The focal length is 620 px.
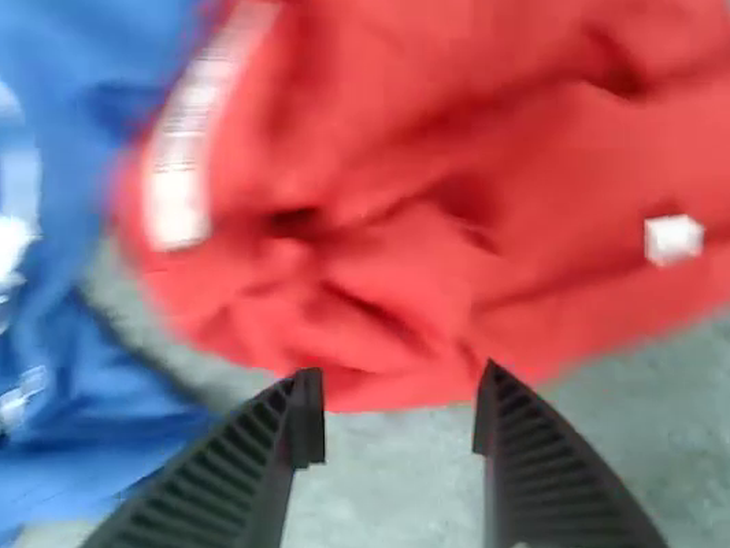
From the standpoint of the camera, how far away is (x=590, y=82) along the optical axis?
0.226 m

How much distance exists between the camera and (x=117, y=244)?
26.5cm

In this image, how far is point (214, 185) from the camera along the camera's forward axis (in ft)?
0.653

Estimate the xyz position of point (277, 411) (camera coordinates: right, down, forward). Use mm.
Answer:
(-17, 26, 116)

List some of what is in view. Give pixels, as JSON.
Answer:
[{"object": "blue shirt", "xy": [48, 103]}]

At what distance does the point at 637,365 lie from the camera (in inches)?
9.43

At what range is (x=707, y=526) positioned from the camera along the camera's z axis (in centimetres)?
23.9

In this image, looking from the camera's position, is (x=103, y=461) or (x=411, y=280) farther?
(x=103, y=461)

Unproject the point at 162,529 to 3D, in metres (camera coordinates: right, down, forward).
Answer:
(-0.028, 0.036, 0.086)

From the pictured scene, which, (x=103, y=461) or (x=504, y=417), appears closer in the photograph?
(x=504, y=417)

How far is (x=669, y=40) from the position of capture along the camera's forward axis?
8.41 inches

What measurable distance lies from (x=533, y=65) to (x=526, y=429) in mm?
157

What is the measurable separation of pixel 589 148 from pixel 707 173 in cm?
4.0

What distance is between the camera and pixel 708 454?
0.238 metres

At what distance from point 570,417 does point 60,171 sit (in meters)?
0.215

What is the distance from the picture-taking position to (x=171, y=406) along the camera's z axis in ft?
0.835

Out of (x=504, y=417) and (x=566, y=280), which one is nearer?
(x=504, y=417)
